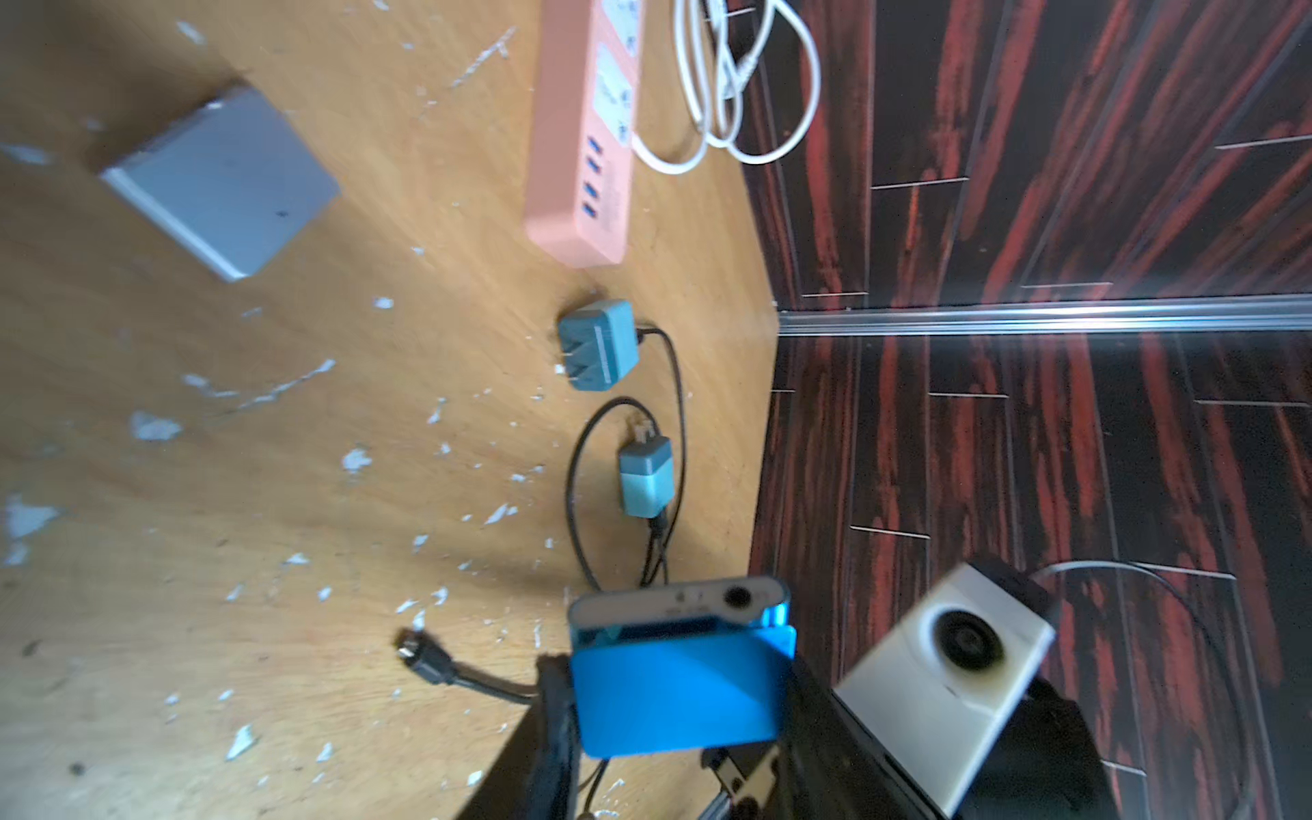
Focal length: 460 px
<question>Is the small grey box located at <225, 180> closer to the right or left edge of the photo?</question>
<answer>left</answer>
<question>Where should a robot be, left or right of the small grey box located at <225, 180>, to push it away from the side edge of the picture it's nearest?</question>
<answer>left</answer>
